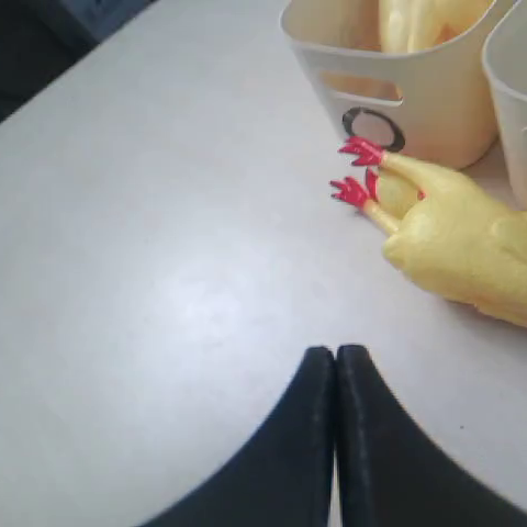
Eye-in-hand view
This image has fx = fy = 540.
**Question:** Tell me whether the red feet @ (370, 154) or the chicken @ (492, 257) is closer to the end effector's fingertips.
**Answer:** the chicken

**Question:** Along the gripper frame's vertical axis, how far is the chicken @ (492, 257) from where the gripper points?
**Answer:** 0.056 m down

